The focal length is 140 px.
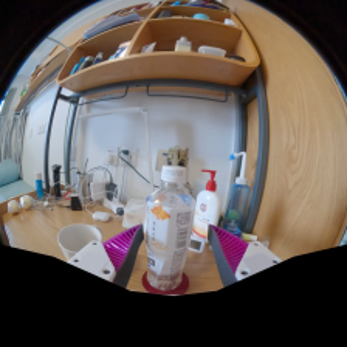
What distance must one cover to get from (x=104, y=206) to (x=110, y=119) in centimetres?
39.4

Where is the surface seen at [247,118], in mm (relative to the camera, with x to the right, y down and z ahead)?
(300, -224, 468)

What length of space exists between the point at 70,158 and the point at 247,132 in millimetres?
888

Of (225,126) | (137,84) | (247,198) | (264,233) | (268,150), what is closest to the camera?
(264,233)

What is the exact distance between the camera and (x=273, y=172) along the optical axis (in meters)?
0.30

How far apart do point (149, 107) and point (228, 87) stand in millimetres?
340

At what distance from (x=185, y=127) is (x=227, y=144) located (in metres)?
0.19

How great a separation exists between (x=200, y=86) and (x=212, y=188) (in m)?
0.35

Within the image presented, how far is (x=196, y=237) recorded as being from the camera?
0.29 meters

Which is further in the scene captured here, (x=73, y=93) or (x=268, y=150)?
(x=73, y=93)

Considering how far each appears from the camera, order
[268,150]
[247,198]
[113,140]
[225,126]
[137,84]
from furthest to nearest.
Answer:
[113,140], [225,126], [137,84], [247,198], [268,150]

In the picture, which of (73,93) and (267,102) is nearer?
(267,102)

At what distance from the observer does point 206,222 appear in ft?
1.05

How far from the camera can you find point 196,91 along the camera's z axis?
19.01 inches

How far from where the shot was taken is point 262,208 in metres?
0.33

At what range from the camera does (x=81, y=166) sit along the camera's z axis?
0.60 metres

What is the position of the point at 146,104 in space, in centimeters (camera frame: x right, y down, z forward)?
(-12.4, -30.2, 53.7)

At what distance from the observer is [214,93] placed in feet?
1.54

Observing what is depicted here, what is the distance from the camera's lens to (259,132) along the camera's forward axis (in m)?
0.33

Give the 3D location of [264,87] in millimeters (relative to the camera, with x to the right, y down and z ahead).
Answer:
(290, -275, 291)

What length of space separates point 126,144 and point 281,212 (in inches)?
24.18

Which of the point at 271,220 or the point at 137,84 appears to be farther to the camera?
the point at 137,84

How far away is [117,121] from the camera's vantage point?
555 millimetres
